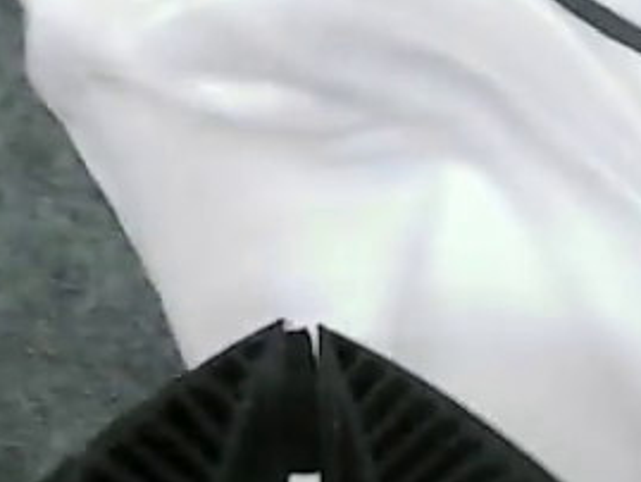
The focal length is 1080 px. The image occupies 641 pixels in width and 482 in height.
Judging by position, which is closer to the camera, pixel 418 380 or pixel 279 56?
pixel 418 380

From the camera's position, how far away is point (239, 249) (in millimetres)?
163

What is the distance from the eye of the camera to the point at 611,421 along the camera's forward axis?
0.542 feet

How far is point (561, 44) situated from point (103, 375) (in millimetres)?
103

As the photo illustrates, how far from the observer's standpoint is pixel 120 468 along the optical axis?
0.346 feet

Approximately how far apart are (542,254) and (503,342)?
0.015 meters

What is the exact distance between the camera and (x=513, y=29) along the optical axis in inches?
5.75

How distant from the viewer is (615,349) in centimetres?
16.1

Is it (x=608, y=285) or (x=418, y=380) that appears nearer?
(x=418, y=380)

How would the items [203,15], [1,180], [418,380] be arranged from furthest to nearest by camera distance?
[1,180] > [203,15] > [418,380]

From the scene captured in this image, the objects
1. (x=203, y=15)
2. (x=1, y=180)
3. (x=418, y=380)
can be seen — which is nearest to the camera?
(x=418, y=380)

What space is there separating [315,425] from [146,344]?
7.5 cm

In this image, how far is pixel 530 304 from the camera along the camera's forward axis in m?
0.161

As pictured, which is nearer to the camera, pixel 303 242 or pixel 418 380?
pixel 418 380

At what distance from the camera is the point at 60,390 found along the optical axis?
202 mm

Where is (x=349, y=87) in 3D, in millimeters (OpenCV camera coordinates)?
(4, -22, 152)

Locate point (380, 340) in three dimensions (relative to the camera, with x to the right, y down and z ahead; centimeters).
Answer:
(0.9, 1.5, 16.5)

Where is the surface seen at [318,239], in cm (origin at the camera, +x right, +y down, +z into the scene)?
(0.0, 0.0, 16.1)

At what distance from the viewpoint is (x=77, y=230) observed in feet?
0.601

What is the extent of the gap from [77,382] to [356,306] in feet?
0.210

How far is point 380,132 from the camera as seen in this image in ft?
0.511

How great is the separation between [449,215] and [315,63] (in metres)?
0.030

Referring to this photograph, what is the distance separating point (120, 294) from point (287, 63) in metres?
0.059
